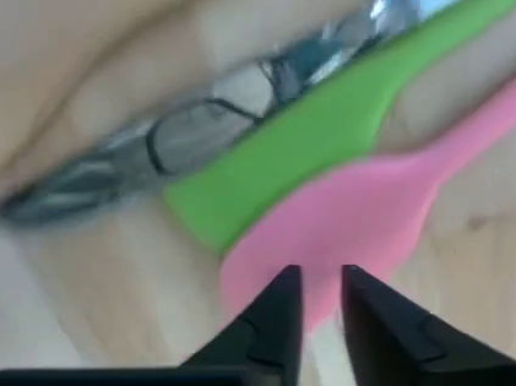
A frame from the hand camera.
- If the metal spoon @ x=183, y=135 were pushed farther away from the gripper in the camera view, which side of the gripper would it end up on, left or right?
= left
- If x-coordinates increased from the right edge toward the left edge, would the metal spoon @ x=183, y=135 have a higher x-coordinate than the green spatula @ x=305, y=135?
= yes
